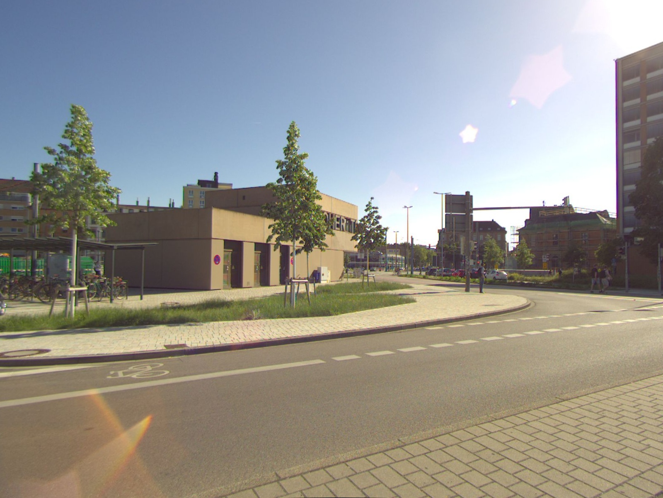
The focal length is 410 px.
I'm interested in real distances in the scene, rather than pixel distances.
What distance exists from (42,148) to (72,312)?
431cm

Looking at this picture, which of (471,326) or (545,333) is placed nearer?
(545,333)

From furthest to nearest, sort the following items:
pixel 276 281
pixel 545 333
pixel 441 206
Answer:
pixel 276 281 > pixel 441 206 > pixel 545 333

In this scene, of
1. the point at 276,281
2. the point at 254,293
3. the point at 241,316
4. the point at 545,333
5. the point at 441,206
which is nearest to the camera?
the point at 545,333

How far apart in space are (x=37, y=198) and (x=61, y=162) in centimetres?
123

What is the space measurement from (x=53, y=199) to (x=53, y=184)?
1285 millimetres

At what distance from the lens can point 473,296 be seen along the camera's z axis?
729 inches

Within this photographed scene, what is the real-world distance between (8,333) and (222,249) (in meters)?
15.7

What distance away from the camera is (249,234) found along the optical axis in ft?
87.3

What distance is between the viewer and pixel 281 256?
30.8m

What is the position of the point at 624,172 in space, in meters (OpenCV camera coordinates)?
(52.17, -13.19, 71.69)

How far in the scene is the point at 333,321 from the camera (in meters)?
9.98

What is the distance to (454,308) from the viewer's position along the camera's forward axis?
1288 centimetres

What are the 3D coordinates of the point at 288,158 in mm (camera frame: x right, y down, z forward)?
(-1441, -2888, 13696)

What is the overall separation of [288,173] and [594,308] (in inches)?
429

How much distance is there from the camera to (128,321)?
10.8 meters

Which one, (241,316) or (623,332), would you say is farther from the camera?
(241,316)

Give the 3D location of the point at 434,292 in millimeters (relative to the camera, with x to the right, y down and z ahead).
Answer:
(5296, 2157, 20754)

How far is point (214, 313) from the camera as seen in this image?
11709mm

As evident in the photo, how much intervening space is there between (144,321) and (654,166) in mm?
54190

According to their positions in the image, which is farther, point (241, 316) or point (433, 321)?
point (241, 316)

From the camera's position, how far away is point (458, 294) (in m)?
20.0

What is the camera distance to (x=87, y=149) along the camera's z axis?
38.5ft
